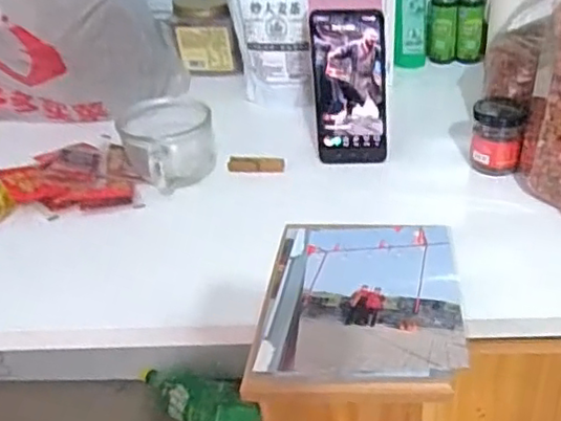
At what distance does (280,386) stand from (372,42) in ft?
1.30

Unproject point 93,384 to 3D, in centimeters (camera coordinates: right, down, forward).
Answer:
(-38.9, 38.3, 148.7)

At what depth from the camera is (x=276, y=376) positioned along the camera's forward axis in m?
0.46

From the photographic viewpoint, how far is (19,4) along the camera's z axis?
73.8cm

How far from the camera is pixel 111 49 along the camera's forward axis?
2.679ft

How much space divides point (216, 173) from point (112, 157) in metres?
0.11

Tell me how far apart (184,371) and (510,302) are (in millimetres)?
995

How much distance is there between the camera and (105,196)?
0.71 meters

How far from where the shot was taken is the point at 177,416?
4.431 feet

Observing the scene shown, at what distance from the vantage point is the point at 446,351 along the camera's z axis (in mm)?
460

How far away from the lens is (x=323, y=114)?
2.378ft

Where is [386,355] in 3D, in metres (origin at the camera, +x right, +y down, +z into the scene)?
(0.079, 0.108, 0.465)

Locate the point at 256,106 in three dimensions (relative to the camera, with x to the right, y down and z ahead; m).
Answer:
(-0.025, -0.137, 0.904)

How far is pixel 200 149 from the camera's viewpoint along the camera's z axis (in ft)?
2.44

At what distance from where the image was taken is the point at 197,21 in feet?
3.18

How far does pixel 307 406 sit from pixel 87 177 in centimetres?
34.2

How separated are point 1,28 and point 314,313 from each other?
1.613 ft

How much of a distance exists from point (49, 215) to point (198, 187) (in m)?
0.14
